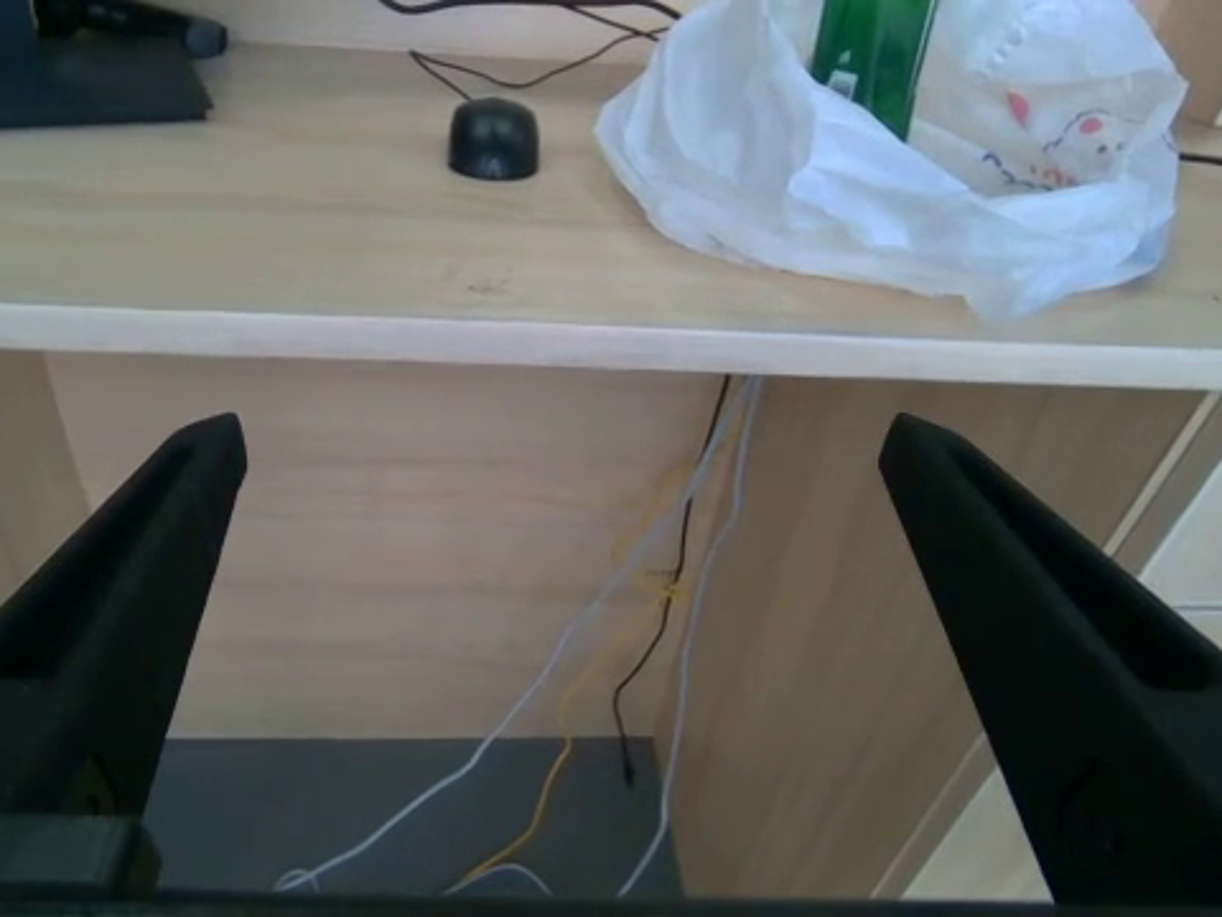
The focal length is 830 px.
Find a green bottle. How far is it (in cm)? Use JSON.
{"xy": [856, 47], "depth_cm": 42.6}
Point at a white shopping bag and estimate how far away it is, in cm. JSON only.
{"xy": [1009, 212], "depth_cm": 31.4}
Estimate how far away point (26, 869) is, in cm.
6.0
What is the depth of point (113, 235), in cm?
36.3
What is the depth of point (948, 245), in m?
0.302
